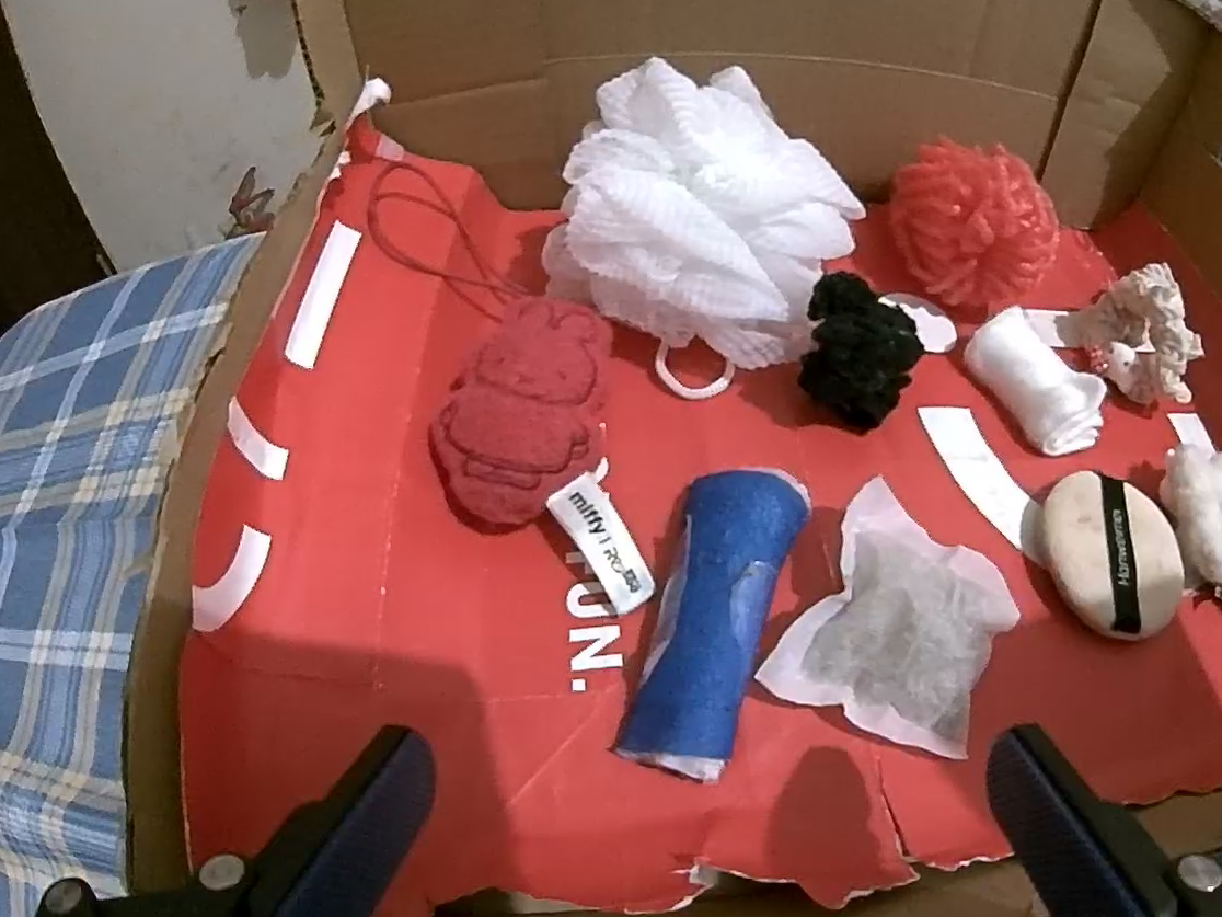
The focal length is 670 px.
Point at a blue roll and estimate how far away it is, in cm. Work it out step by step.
Location: (740, 517)
Endpoints: (667, 768), (757, 470)
Size in the image = √((757 - 667)² + (768 - 470)²) = 311 px
True size ≈ 7.5 cm
Distance = focal length × true size / size in the image = 670 × 7.5 / 311 = 16.2 cm
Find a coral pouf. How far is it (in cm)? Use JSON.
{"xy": [971, 216], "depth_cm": 19.3}
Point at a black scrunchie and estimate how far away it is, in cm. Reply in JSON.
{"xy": [868, 344], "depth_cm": 17.1}
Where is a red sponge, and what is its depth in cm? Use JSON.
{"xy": [516, 428], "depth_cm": 15.9}
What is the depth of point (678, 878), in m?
0.124
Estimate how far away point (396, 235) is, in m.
0.191
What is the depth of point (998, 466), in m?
0.195
